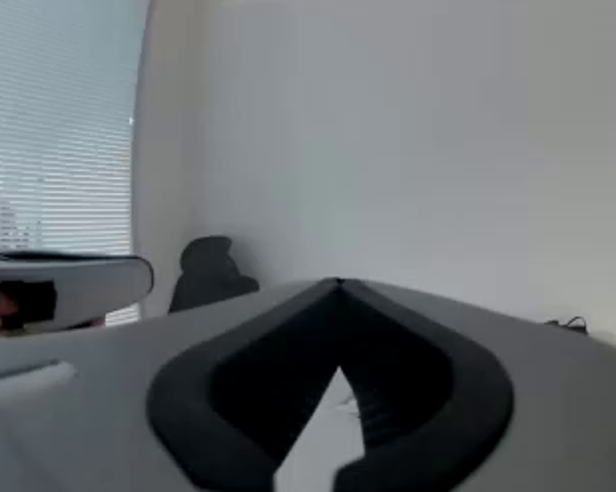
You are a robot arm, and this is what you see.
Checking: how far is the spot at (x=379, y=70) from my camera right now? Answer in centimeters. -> 73 centimeters
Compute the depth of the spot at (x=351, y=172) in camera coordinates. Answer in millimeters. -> 859 millimeters
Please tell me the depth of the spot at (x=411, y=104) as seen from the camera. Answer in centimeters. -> 70 centimeters
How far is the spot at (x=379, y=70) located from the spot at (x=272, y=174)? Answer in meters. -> 0.53 meters
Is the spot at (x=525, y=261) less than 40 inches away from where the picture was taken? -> yes
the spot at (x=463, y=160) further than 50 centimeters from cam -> yes
